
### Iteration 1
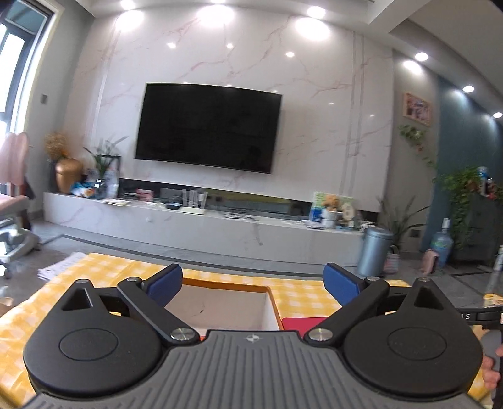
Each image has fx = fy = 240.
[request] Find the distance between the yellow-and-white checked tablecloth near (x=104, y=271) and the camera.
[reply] Approximately 0.53 m

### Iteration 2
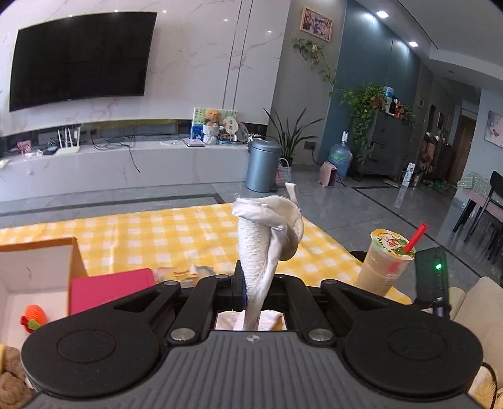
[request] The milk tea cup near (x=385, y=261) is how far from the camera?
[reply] Approximately 0.30 m
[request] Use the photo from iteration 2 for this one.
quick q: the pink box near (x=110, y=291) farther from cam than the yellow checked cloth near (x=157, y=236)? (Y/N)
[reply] N
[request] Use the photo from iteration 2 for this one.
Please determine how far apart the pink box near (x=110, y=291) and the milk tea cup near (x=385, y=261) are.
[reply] Approximately 0.37 m
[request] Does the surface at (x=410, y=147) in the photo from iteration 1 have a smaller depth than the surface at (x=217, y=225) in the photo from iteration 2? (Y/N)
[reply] N
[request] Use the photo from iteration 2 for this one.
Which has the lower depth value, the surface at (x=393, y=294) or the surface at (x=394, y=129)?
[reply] The surface at (x=393, y=294)
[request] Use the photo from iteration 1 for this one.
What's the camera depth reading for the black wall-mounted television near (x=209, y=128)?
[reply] Approximately 1.67 m
